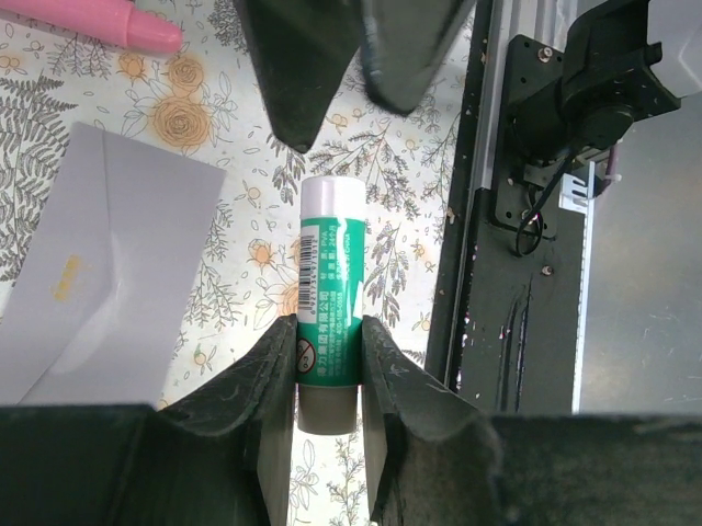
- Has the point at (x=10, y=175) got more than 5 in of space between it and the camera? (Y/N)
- Y
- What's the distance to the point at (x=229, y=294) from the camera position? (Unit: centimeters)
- The point at (x=229, y=294) sits about 35.0 cm away.
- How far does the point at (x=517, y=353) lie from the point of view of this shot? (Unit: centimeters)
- It's about 42.3 cm away.
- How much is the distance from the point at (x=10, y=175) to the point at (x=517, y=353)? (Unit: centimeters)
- Around 42.1 cm.
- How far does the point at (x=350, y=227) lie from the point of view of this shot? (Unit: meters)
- It's about 0.135 m away.
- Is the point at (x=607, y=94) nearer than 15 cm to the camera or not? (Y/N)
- N
